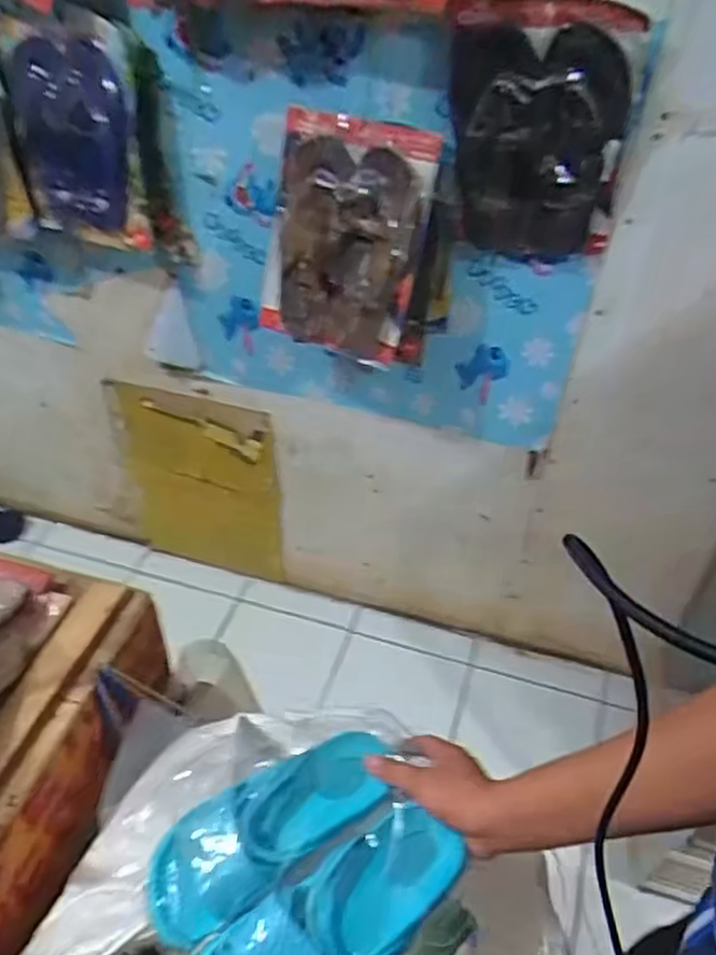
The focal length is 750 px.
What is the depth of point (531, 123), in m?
1.000
